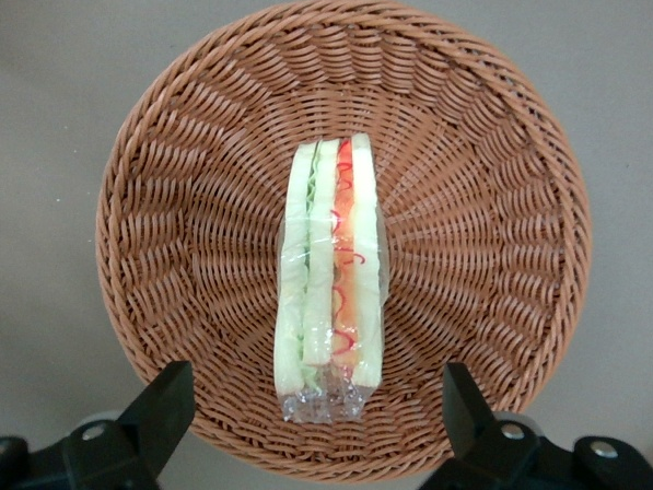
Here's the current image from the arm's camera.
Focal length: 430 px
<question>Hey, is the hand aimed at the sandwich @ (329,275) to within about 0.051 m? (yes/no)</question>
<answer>yes</answer>
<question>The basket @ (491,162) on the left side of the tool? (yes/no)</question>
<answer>no</answer>
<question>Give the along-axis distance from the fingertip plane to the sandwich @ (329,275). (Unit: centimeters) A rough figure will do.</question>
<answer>roughly 4 cm</answer>
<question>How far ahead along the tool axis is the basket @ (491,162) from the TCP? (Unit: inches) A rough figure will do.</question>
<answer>roughly 5 in</answer>
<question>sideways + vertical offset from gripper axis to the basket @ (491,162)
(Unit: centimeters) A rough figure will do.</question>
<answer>right by 10 cm; up by 8 cm</answer>
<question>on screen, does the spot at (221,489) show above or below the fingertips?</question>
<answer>below</answer>
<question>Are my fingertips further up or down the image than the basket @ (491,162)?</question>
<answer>down</answer>
